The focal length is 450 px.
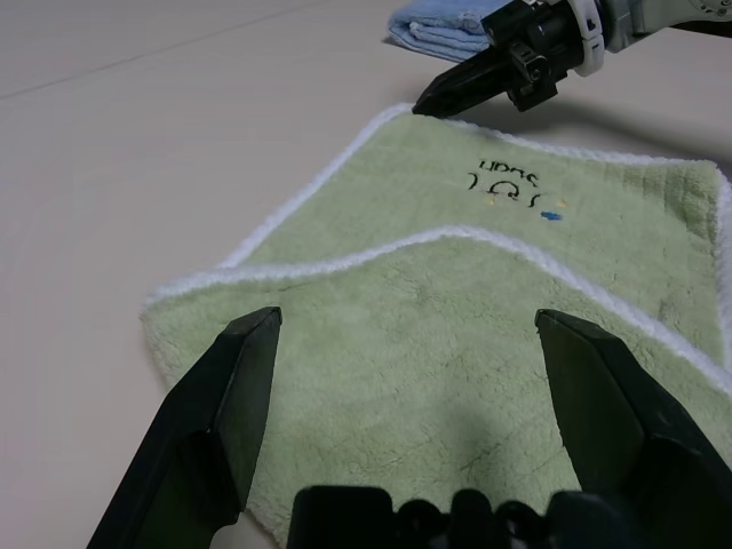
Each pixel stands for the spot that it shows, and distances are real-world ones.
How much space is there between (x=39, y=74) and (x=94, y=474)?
33.1 cm

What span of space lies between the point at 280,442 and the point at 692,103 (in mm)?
408

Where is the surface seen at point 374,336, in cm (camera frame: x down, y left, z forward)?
(2.5, -0.4, 19.1)

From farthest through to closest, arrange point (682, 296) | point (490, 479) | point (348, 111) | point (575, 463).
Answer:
point (348, 111) > point (682, 296) > point (490, 479) > point (575, 463)

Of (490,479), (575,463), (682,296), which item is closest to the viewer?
(575,463)

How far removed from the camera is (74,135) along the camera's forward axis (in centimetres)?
28.6

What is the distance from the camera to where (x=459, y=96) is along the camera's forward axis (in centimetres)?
30.9

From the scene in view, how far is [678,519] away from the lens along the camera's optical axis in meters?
0.07

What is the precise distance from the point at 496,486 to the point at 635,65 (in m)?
0.41

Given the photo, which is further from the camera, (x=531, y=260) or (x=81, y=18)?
(x=81, y=18)

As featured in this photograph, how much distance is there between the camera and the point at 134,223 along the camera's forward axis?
233 mm

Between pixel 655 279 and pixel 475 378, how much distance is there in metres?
0.12

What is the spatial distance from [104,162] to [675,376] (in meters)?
0.32

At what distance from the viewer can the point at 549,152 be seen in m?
0.30

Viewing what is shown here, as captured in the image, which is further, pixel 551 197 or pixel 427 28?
pixel 427 28

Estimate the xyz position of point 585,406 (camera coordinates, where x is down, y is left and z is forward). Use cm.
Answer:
(2.6, -4.5, 9.2)

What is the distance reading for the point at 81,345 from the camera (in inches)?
7.04

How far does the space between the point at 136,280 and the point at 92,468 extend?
0.276 feet

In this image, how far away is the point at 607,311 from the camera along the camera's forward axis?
0.695ft

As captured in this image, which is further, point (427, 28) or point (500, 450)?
point (427, 28)

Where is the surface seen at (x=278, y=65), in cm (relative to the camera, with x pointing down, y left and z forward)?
(-17.3, 7.1, 36.7)

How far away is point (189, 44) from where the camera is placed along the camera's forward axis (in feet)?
1.28

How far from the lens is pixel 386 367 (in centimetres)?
18.4
